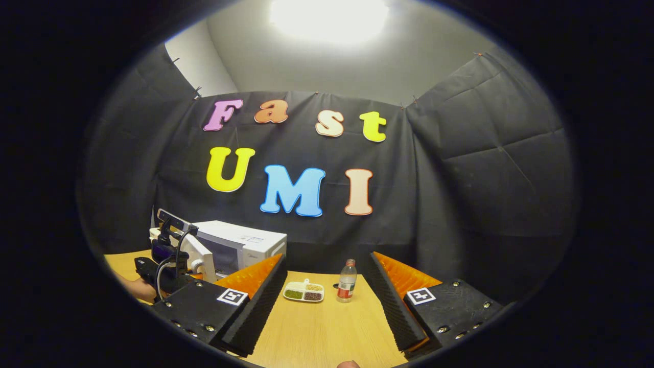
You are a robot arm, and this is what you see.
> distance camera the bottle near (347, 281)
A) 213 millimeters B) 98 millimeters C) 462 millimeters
C
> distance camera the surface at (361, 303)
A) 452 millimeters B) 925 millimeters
A
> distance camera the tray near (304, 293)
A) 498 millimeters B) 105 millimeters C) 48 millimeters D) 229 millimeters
A
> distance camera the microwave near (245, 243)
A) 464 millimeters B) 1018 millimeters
A
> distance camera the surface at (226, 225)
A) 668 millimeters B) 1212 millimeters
A
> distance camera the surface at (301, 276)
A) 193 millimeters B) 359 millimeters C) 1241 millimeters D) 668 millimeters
D
